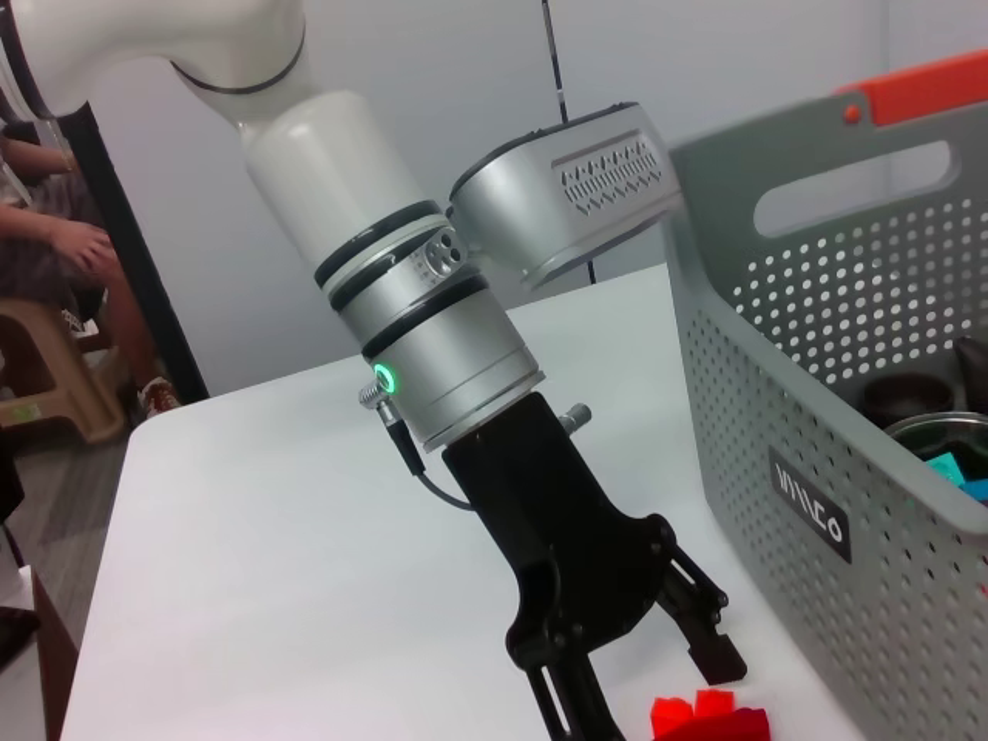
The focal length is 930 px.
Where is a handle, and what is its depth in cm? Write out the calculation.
Position in the image: (911, 93)
Edges: (912, 69), (924, 117)
Apparent size = sqrt((924 - 912)**2 + (117 - 69)**2) = 49 px
Actual size ~ 2.5 cm
Depth = focal length * actual size / apparent size = 930 * 2.5 / 49 = 47.4 cm
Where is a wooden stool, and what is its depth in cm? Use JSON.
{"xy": [50, 377], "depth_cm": 240.8}
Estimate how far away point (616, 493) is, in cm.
54.7
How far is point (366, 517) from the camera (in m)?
0.579
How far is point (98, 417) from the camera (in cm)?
237.2
